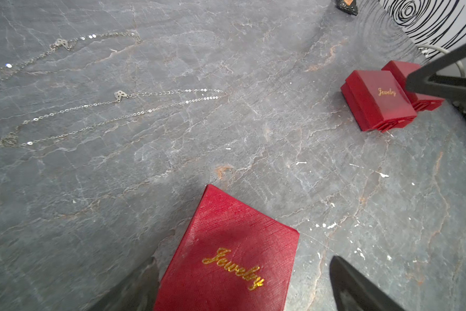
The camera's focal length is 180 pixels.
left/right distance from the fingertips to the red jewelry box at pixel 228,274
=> 1.0 centimeters left
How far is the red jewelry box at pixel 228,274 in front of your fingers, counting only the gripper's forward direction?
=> 1.4 centimeters
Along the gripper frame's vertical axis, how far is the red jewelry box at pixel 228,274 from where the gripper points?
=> 3.2 centimeters down
